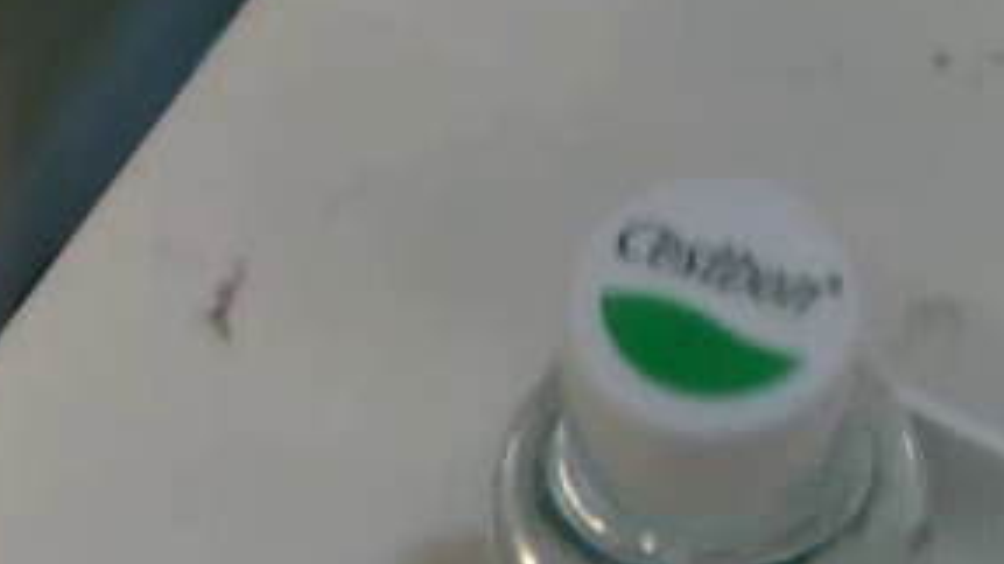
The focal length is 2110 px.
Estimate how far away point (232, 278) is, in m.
0.45
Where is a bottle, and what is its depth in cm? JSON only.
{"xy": [711, 527], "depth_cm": 23.2}
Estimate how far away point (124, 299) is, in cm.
45.1
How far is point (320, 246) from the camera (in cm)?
45.1
